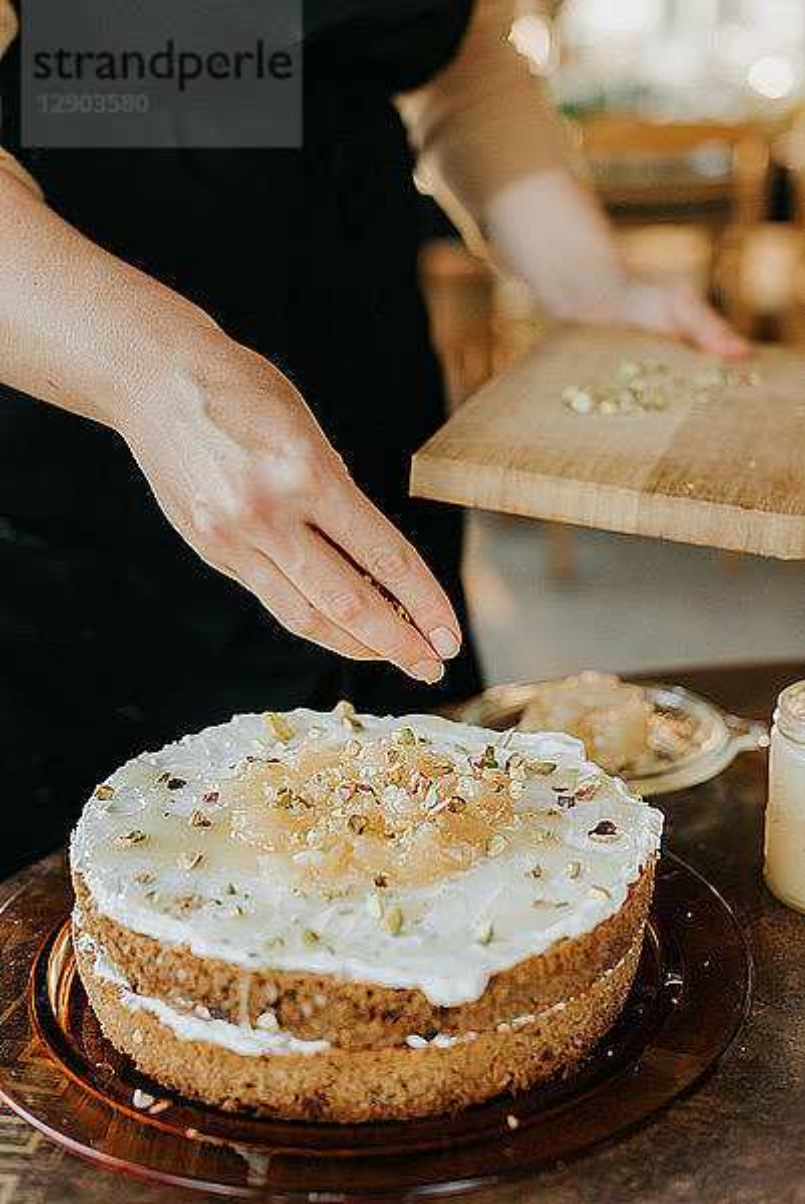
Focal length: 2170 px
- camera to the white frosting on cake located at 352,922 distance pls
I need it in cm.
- 82.4cm.
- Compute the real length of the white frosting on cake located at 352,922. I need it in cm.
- 22.0cm.
